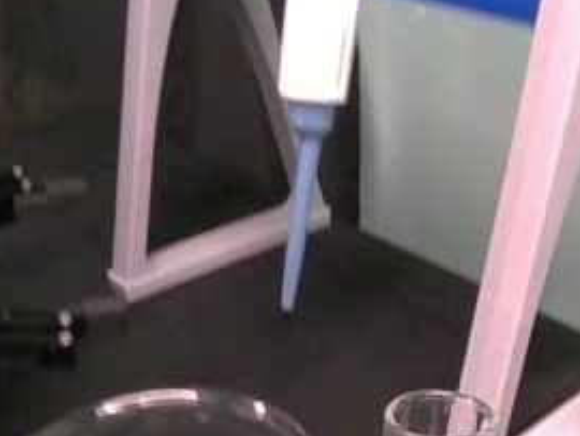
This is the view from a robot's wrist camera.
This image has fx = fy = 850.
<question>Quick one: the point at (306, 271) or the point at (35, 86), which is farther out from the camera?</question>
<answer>Looks like the point at (35, 86).</answer>
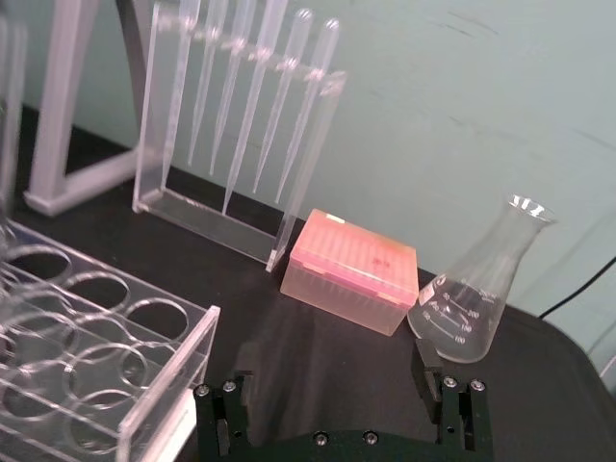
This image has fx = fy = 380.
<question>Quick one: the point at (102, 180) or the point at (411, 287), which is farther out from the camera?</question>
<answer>Looks like the point at (102, 180).</answer>
